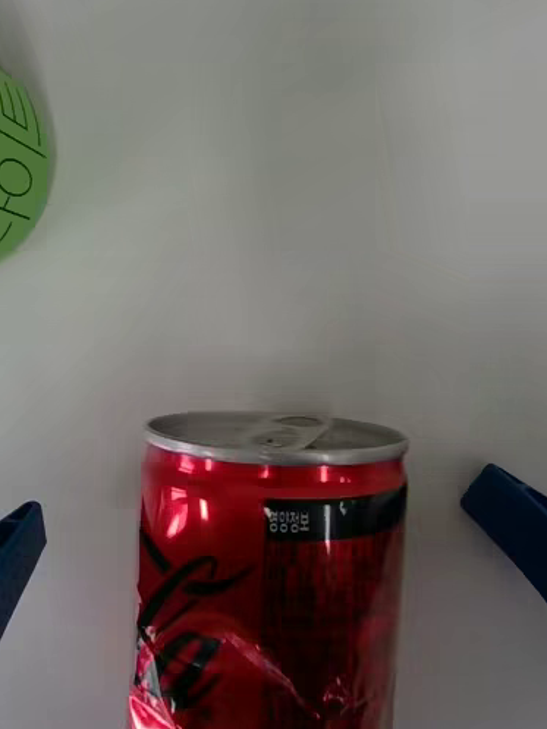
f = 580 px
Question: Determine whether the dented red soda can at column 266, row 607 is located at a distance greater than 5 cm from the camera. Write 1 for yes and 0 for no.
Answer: 1

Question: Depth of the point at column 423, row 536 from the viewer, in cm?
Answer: 13.8

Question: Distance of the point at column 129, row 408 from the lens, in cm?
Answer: 15.1

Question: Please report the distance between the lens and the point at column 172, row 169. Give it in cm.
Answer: 14.8

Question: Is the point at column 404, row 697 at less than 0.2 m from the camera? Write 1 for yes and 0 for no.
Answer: 1

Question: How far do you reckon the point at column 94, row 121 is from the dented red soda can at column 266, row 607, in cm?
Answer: 12.9

